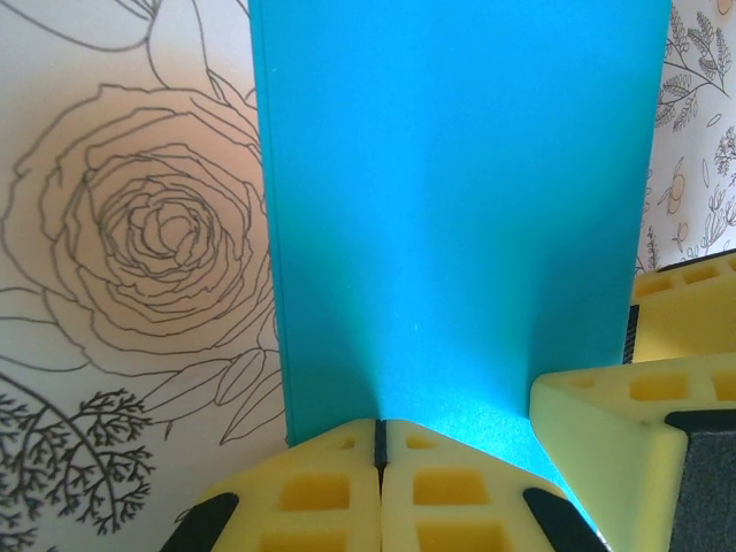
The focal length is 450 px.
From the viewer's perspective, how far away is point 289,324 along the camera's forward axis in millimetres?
77

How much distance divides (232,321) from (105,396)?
20mm

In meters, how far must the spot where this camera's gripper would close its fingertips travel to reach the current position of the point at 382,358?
0.02

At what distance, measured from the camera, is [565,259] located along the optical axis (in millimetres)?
104

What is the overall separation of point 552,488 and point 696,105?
0.480ft

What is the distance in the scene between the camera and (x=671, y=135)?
0.466ft

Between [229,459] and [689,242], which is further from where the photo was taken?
[689,242]

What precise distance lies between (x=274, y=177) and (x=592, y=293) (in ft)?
0.27

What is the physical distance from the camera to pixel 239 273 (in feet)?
0.23

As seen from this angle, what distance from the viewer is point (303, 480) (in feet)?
0.23

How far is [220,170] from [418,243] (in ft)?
0.12

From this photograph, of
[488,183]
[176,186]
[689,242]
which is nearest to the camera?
[176,186]

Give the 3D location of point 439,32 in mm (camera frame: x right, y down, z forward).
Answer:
(12, -41, 76)

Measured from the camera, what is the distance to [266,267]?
0.07 metres

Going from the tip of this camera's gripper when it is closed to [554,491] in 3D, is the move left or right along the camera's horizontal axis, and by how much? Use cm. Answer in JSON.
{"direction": "right", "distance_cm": 2.4}

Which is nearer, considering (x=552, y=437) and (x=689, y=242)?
(x=552, y=437)

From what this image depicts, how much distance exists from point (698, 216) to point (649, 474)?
13.5 centimetres

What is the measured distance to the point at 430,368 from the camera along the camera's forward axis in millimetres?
94

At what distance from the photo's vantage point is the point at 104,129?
56 mm

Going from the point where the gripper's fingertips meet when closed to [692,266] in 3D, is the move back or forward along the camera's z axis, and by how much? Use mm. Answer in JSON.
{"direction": "forward", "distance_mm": 35}

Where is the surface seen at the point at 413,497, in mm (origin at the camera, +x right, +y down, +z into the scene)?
(6, 31, 63)

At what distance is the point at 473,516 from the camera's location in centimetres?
5.7

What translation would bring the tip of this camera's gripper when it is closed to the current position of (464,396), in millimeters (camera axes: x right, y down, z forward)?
(19, -8, 7)

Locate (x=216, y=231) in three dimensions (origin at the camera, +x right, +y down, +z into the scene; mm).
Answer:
(-23, -7, 67)

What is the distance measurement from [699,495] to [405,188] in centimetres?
7.0

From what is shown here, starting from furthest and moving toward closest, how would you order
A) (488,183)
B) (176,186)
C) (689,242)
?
(689,242) > (488,183) > (176,186)
